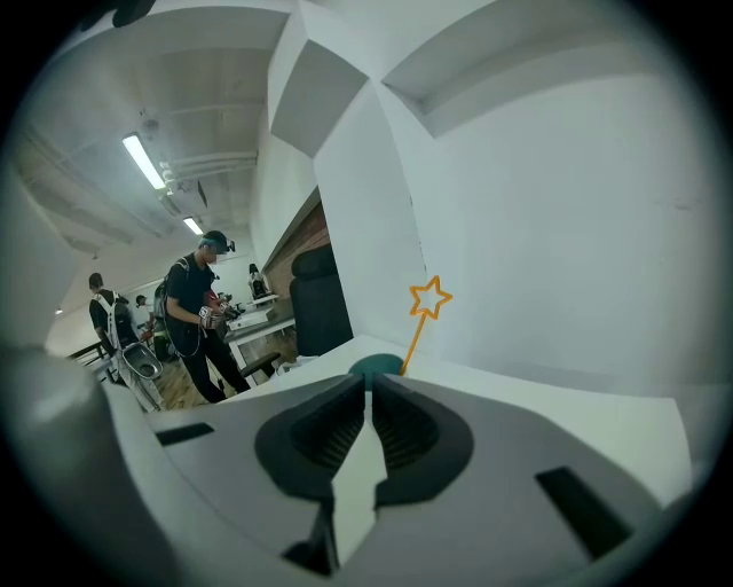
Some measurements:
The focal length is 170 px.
Determine whether the spot at pixel (359, 197) is positioned farther from the camera than the spot at pixel (262, 194). Answer yes or no.
no
Depth ordering question: the spot at pixel (313, 211) in front of the spot at pixel (318, 291) relative to the camera? Answer yes or no.
no
How far is the spot at pixel (359, 197) from the spot at pixel (313, 211)?
31.5 inches
how far is it the spot at pixel (318, 291) to the spot at pixel (262, 194)
72.6 inches
I'd like the distance from the camera to the spot at pixel (423, 280).
14.1 inches
how far away is the spot at pixel (455, 166) from the camera in this shot
15.2 inches
Range to the spot at pixel (509, 350)?
15.8 inches
